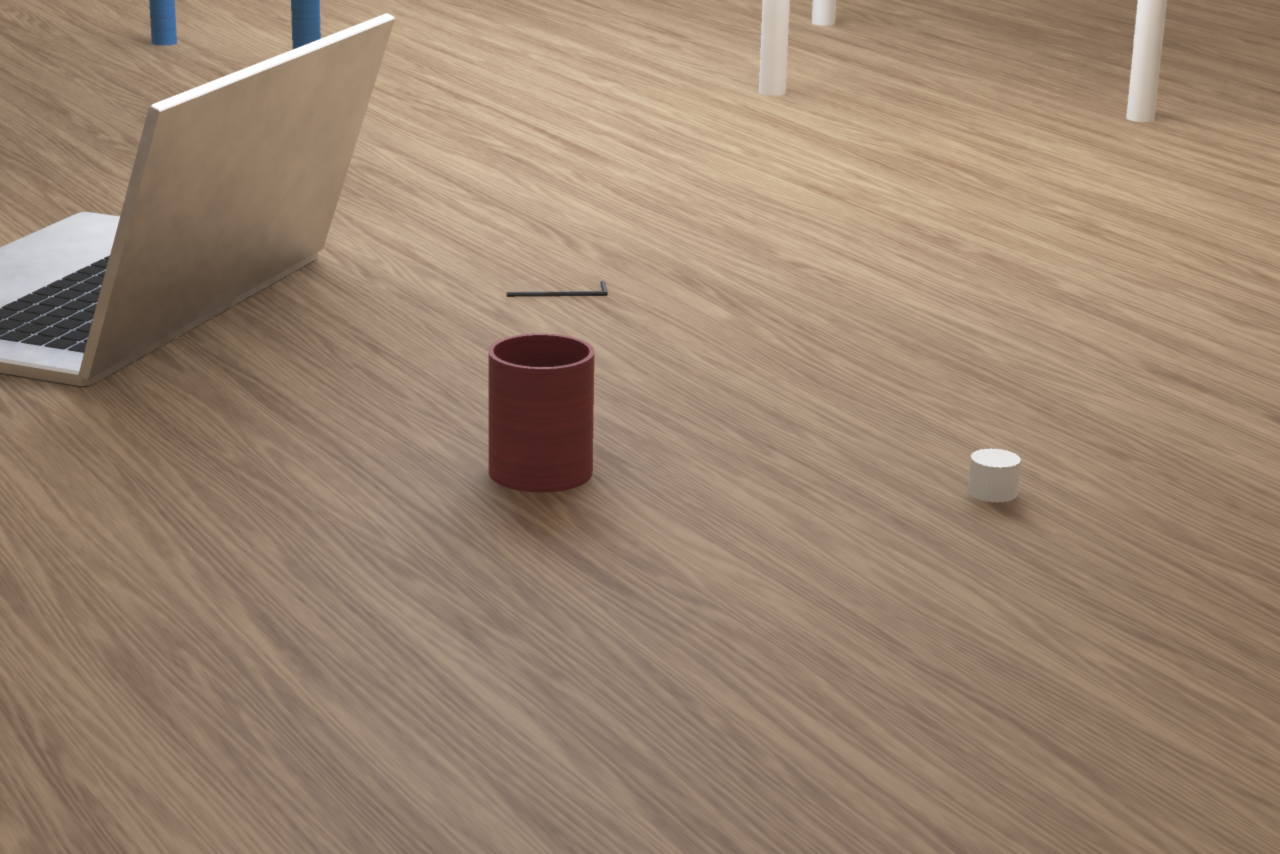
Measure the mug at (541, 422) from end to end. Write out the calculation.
True span ≈ 10.3 cm
Edge pixels: (541, 333), (541, 492)
Apparent span = 492 - 333 = 159 px
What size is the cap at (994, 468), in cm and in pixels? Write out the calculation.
True span ≈ 3.4 cm
Edge pixels: (992, 501), (996, 449)
Apparent span = sqrt((996 - 992)^2 + (501 - 449)^2) = 52 px
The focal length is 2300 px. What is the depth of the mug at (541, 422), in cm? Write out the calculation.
Depth = focal length * true span / apparent span = 2300 * 10.3 / 159 = 149.0 cm
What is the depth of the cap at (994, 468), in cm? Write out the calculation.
Depth = focal length * true span / apparent span = 2300 * 3.4 / 52 = 150.4 cm
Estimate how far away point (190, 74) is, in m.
2.438
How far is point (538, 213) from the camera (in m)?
1.975
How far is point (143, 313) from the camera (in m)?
1.582
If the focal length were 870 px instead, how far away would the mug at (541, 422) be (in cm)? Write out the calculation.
Depth = focal length * true span / apparent span = 870 * 10.3 / 159 = 56.4 cm
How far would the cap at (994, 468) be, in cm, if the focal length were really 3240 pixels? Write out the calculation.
Depth = focal length * true span / apparent span = 3240 * 3.4 / 52 = 211.8 cm
